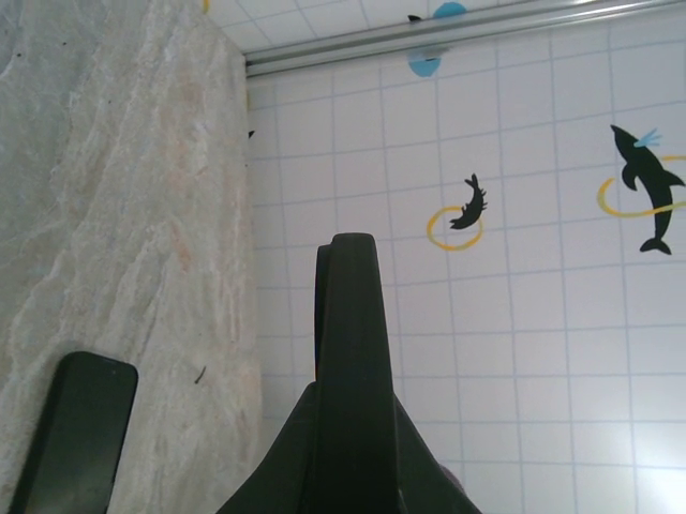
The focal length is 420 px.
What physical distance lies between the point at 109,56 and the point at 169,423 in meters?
0.34

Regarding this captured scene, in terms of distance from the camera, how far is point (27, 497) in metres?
0.26

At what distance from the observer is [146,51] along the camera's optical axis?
409mm

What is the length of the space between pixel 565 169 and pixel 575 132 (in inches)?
2.13

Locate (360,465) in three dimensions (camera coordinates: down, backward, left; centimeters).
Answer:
(3.0, -6.1, -0.3)

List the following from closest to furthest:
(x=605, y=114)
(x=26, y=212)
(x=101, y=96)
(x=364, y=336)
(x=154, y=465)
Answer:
(x=364, y=336), (x=26, y=212), (x=101, y=96), (x=154, y=465), (x=605, y=114)

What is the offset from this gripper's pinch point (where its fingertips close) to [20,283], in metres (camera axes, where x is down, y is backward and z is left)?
(-0.017, -0.177, 0.212)

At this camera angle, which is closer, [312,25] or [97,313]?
[97,313]

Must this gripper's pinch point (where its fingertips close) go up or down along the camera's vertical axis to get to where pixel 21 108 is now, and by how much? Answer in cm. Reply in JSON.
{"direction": "up", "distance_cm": 13.4}

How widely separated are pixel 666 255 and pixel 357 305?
65.4 centimetres

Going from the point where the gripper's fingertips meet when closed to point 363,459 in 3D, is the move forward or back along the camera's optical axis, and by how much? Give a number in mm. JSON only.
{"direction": "back", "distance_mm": 34}

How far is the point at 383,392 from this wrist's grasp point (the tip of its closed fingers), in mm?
28

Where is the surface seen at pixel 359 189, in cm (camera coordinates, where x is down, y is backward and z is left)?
(-11.0, -66.0, -2.8)

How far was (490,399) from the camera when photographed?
2.034ft

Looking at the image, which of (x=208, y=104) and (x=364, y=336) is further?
(x=208, y=104)

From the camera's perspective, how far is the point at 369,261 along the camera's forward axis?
0.304 feet

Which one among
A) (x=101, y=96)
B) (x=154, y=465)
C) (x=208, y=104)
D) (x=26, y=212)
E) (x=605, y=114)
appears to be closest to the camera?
(x=26, y=212)

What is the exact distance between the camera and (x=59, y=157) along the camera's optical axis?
30.6 centimetres

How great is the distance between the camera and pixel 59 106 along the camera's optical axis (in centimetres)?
30.9

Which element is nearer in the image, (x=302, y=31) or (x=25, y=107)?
(x=25, y=107)

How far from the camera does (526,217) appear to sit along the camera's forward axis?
606mm

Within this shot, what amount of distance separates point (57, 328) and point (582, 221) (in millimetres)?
626

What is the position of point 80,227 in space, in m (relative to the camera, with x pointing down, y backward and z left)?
(-0.024, -0.322, 0.202)

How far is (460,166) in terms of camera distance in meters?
0.63

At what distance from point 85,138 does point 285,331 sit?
431 millimetres

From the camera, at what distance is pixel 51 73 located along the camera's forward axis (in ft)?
1.00

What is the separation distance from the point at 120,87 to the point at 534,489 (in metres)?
0.73
